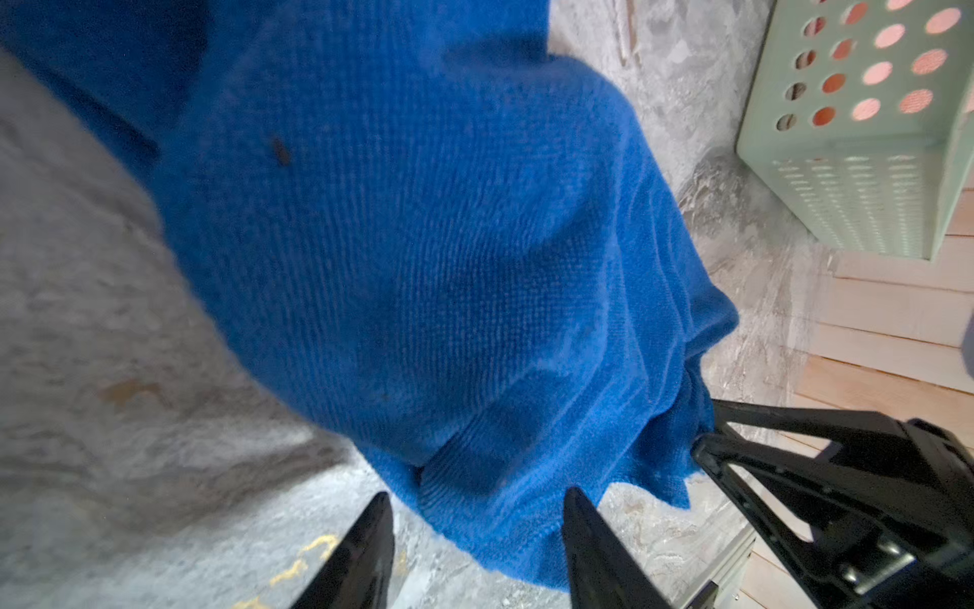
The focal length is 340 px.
Is the blue cloth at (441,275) less than 3 inches from the gripper's fingertips?
=> Yes.
how much do we shift the wrist sideways to center the fingers on the larger pale green basket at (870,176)
Report lengths in inches. Positive means left.
=> -8.6
would 10 inches of forward travel leave the gripper short of the larger pale green basket
=> No.
